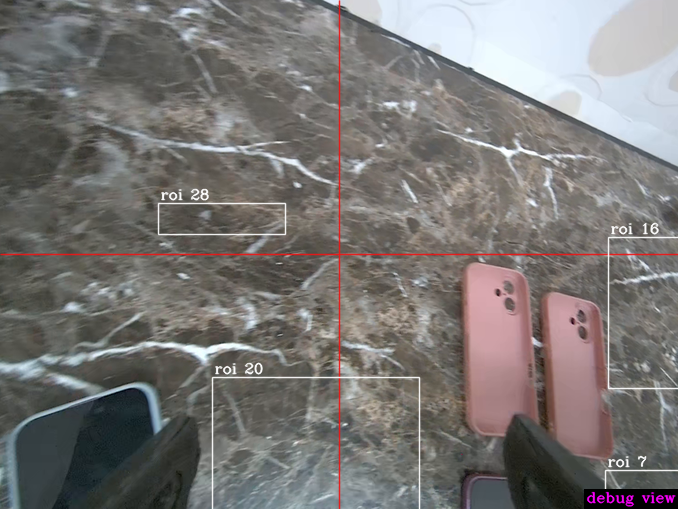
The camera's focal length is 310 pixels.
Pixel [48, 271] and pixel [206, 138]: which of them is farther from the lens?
pixel [206, 138]
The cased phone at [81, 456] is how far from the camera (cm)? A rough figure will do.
19
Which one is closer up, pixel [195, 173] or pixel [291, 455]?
pixel [291, 455]
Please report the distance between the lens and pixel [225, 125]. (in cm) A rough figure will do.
29
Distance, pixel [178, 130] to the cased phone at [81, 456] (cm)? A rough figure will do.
23
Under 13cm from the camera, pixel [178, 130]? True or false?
False
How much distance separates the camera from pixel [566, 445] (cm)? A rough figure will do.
29
